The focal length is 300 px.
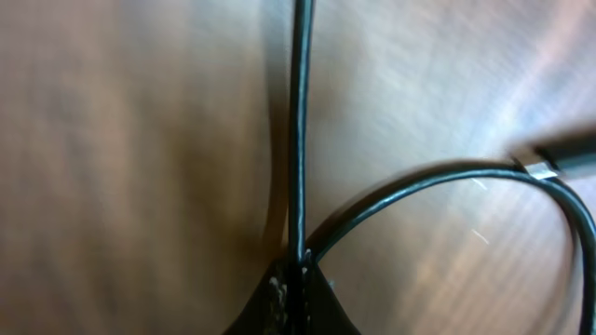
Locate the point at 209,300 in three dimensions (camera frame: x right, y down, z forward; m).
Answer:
(-0.029, 0.043, 0.099)

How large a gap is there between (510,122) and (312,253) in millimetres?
70

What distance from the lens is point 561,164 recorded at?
0.296 ft

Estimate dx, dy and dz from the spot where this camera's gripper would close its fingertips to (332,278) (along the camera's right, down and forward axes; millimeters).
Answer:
(12, 3, 4)

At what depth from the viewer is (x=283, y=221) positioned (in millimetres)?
92

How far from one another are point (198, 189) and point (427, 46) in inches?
2.93

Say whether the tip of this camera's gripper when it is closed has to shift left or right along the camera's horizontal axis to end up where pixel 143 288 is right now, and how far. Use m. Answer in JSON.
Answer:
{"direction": "left", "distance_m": 0.049}

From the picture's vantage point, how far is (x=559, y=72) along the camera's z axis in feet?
0.277

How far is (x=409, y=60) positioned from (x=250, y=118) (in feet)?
0.150

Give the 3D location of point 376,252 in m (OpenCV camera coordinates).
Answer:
(0.025, 0.027, 0.098)

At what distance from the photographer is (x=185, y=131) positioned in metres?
0.082

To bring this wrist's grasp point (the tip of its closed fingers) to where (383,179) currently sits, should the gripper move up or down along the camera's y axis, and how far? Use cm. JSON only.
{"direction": "up", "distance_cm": 3.0}

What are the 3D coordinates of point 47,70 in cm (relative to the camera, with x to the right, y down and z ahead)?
(-6.4, -2.5, 7.6)

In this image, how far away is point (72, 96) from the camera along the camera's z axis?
7.8cm

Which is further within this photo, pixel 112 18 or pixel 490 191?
pixel 490 191

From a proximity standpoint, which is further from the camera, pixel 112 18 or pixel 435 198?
pixel 435 198

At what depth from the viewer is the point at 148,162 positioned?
0.084 meters

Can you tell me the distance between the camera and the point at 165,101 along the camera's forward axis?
0.080 m

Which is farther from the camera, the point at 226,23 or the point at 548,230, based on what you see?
the point at 548,230

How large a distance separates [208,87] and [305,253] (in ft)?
0.181

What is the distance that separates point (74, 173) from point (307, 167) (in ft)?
0.214

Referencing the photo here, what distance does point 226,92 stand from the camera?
80mm

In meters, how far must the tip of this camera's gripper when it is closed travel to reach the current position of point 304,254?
0.010

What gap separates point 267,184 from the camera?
0.088m

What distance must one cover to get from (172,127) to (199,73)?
1.7 cm
